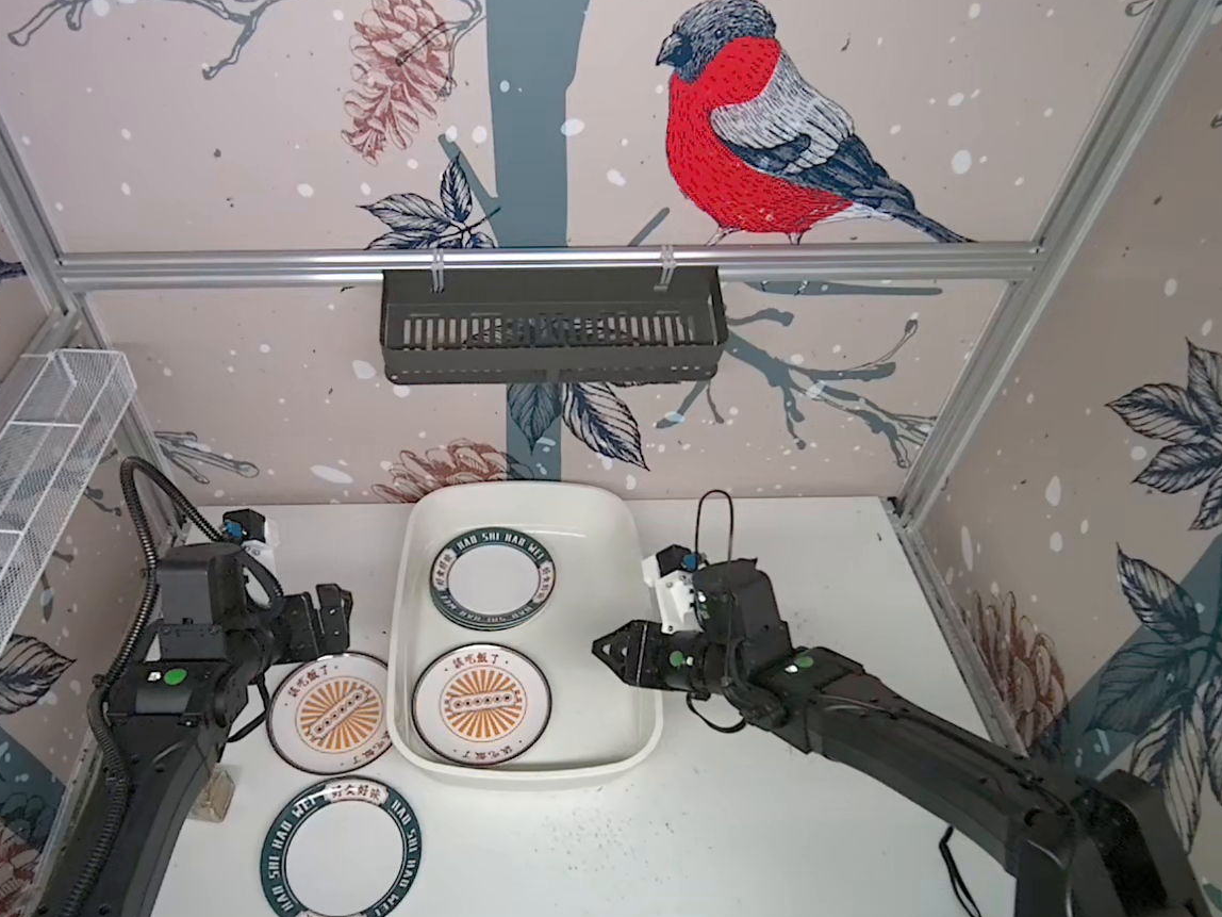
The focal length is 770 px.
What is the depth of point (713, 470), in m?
1.23
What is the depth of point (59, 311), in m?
0.97
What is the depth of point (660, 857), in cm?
88.8
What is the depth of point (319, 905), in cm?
84.3
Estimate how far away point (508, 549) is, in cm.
116.0
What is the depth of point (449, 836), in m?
0.89
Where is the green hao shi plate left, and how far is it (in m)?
(341, 856), 0.876 m
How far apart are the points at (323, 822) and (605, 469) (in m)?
0.67
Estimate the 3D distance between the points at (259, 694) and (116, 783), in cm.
21.9
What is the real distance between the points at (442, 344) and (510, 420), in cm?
23.9
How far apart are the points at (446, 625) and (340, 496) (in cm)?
32.6
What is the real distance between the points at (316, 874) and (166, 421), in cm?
69.7
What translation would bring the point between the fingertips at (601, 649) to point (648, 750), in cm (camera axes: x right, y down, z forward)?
5.4, 11.5, 1.0
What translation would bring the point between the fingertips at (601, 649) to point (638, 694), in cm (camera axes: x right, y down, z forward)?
6.2, 7.0, 12.2
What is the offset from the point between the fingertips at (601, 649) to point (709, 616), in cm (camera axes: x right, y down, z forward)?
7.5, -4.6, -16.9
